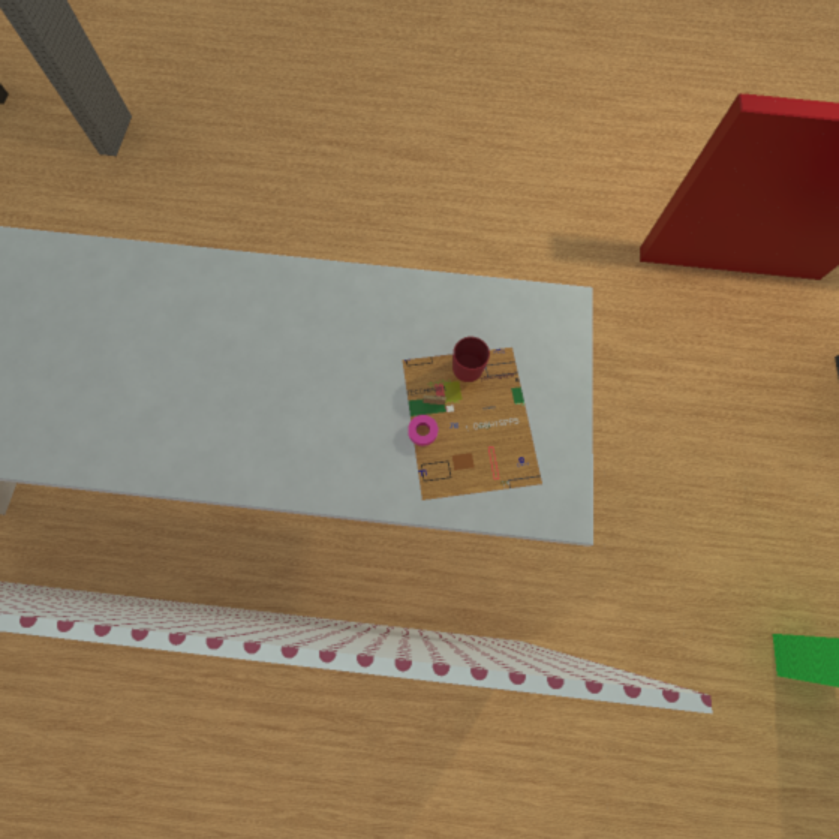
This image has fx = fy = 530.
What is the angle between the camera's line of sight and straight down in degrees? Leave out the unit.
20

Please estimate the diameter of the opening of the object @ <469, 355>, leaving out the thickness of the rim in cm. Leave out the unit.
7.7

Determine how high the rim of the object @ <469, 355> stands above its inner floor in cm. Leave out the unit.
7.5

